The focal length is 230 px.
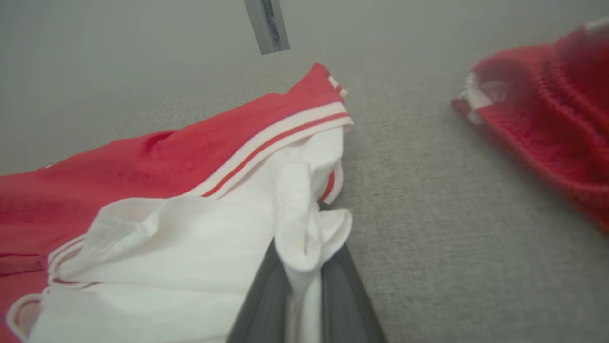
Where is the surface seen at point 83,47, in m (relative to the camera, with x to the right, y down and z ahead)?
(-0.521, -0.337, 0.529)

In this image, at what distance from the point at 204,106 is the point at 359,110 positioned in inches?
5.74

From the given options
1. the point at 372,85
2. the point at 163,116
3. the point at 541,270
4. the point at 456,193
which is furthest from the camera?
the point at 163,116

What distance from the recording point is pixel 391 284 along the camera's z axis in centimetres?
9.2

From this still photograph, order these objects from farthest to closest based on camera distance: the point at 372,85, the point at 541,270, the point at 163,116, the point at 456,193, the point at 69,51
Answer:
1. the point at 69,51
2. the point at 163,116
3. the point at 372,85
4. the point at 456,193
5. the point at 541,270

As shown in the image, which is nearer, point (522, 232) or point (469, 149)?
point (522, 232)

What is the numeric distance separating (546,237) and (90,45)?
0.821 metres

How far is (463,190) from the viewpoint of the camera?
0.111 metres

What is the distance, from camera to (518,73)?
112 mm

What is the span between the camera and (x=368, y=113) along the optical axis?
6.39 inches

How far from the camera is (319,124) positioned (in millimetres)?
117

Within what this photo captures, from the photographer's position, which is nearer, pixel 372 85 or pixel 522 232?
pixel 522 232

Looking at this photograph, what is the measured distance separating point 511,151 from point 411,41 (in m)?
0.180

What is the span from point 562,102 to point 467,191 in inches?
2.24

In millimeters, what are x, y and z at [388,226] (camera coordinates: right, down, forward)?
(39, 17, 107)

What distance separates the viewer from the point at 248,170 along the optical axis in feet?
0.400

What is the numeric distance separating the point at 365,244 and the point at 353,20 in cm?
57.8

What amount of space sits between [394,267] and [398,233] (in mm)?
16

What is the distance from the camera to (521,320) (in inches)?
3.04

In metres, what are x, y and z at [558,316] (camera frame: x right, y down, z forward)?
(0.087, 0.043, 0.075)

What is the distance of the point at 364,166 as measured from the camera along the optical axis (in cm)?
13.2

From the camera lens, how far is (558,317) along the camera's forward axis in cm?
7.5
